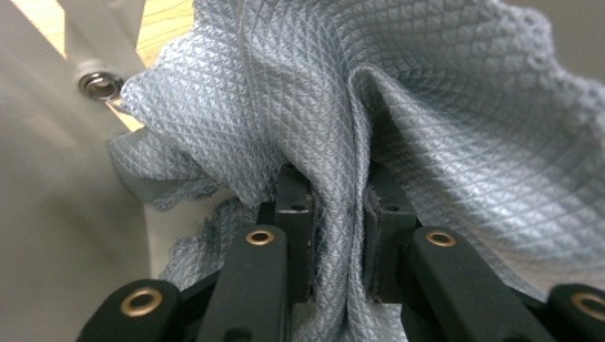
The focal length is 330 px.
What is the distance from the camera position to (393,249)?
0.079 meters

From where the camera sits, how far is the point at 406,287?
7.6cm

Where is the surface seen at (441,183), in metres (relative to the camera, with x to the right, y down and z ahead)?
(0.038, 0.003, 0.090)

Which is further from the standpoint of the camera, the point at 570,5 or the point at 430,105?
the point at 570,5

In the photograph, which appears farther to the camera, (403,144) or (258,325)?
(403,144)

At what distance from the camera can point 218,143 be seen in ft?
0.306

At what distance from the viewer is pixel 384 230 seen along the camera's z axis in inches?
3.05

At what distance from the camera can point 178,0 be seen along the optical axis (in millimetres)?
158

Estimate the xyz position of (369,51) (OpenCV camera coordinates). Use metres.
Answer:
(0.018, -0.033, 0.090)

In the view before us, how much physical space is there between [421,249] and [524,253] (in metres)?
0.035

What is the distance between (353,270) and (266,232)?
0.088 ft

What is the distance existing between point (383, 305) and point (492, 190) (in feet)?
0.133

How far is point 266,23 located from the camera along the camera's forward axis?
8.2 centimetres

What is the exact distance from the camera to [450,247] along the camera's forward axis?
68 millimetres

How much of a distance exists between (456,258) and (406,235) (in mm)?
14

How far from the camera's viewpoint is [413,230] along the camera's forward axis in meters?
0.078

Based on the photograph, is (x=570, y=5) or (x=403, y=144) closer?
(x=403, y=144)
